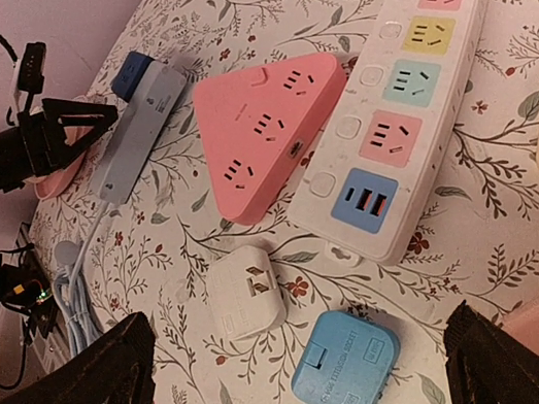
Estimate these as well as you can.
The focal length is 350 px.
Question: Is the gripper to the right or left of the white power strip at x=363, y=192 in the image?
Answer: left

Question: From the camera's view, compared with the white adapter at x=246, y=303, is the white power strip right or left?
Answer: right

